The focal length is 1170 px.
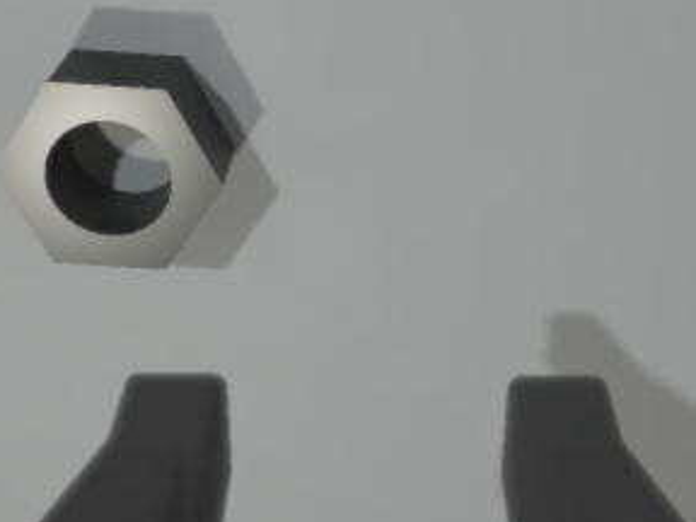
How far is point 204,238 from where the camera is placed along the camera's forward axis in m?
0.258

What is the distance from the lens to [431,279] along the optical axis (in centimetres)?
26.1

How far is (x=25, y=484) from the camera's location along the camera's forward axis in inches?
11.45

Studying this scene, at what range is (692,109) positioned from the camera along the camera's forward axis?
0.240 meters

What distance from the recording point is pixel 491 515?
292 millimetres

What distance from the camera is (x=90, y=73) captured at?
8.86 inches

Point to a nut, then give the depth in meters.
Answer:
(93, 206), 0.243 meters
